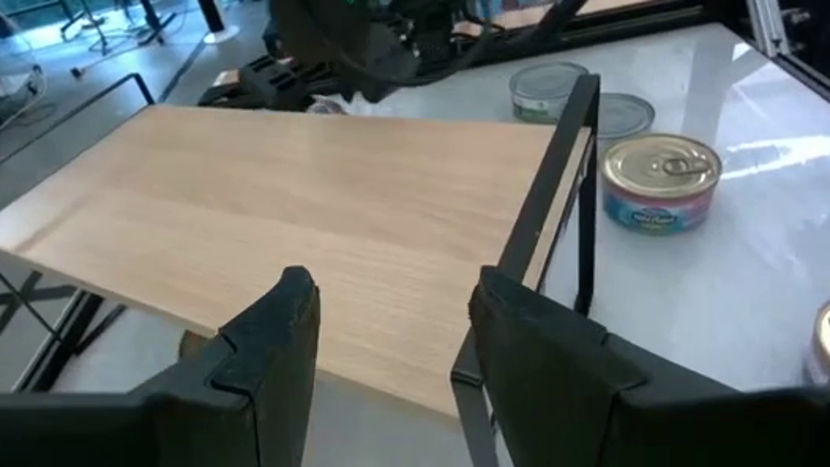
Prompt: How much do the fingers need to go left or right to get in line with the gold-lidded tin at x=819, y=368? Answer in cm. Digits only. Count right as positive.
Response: +25.7

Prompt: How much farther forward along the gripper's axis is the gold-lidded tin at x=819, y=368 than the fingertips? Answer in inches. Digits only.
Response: 5.6

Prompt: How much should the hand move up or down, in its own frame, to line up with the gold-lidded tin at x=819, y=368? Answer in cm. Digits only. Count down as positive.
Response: +12.9

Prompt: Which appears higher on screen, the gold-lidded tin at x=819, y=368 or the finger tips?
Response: the finger tips

